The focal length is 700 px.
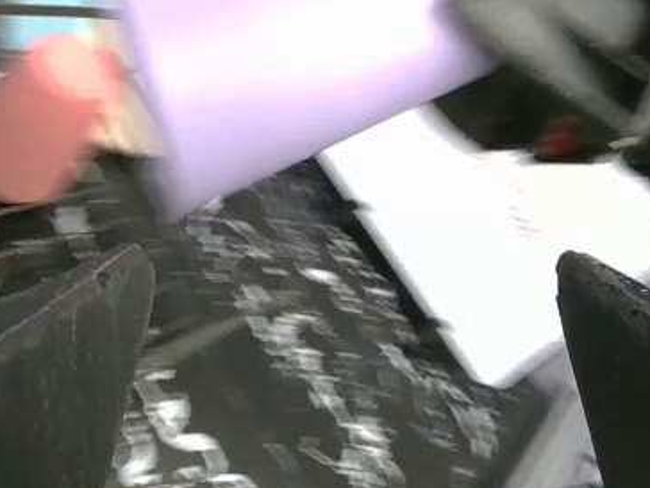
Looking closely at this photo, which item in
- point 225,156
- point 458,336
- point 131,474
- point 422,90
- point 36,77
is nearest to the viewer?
point 225,156

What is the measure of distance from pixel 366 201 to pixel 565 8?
0.502 meters

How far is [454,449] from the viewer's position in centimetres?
67.3

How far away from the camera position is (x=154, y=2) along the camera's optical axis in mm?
191

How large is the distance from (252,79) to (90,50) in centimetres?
28.7

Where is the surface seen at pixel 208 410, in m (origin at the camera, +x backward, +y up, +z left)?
(-0.525, -0.119, 0.084)

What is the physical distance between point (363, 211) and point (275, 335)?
18.9cm

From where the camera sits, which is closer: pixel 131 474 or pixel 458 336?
pixel 131 474

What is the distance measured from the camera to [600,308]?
122mm

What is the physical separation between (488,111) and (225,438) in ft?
1.077

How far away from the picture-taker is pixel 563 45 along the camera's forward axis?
236 mm

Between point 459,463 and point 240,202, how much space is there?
0.319 metres

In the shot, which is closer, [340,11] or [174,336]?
[340,11]

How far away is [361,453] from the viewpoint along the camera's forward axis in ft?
1.964

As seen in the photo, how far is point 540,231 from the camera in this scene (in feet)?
2.395

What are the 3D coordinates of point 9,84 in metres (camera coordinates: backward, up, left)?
(-0.418, 0.095, 0.188)

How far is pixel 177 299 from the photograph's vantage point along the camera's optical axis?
55.9cm

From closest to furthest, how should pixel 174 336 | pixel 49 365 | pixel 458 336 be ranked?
pixel 49 365 < pixel 174 336 < pixel 458 336

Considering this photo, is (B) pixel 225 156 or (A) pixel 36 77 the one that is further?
(A) pixel 36 77

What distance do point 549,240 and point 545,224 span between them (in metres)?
0.017

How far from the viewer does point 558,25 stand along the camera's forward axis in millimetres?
235

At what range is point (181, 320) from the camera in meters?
0.551

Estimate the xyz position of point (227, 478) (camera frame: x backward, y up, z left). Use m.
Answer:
(-0.508, -0.162, 0.067)
